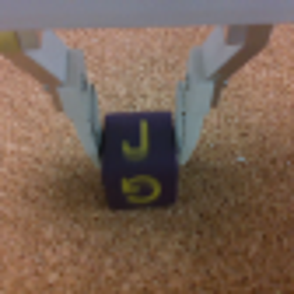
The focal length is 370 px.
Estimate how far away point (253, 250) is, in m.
0.170
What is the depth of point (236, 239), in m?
0.173
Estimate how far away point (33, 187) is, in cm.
19.5
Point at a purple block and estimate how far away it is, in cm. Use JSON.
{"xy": [141, 162], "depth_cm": 16.4}
